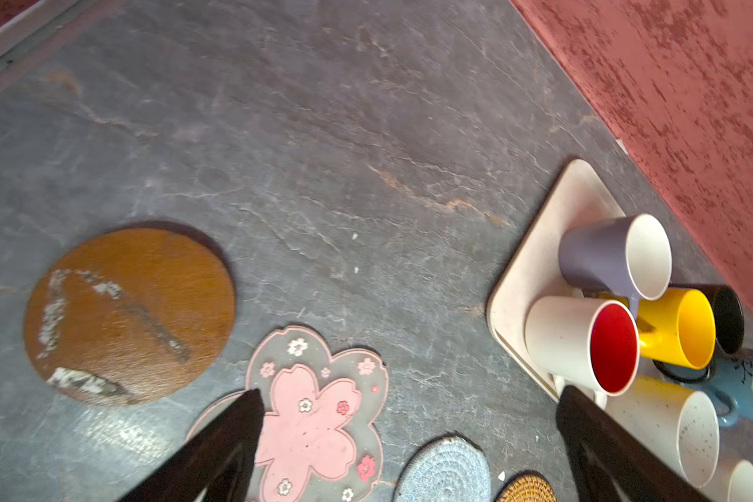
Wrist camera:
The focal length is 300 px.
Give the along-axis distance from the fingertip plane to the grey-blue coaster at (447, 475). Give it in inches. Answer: The grey-blue coaster at (447, 475): 4.0 in.
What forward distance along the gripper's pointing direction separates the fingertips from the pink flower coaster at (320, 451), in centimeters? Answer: It's 8.7 cm.
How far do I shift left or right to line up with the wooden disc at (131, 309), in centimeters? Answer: My estimate is 18.5 cm to the left.
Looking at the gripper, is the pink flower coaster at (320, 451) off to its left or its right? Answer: It's left for the pink flower coaster at (320, 451).
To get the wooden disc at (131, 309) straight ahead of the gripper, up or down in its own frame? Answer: In the gripper's frame, pointing straight at the wooden disc at (131, 309) requires the gripper to move down.
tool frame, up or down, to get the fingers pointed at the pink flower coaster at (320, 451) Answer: The gripper should go down.
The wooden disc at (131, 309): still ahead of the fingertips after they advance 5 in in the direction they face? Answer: No
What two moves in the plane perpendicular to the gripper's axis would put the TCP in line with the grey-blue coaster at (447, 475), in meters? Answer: The gripper should go 0.038 m to the right and 0.239 m down.
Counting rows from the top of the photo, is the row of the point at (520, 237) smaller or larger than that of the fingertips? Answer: The row number is smaller for the point at (520, 237).
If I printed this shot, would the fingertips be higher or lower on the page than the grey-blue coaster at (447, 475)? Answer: In the shot, the fingertips appear higher than the grey-blue coaster at (447, 475).
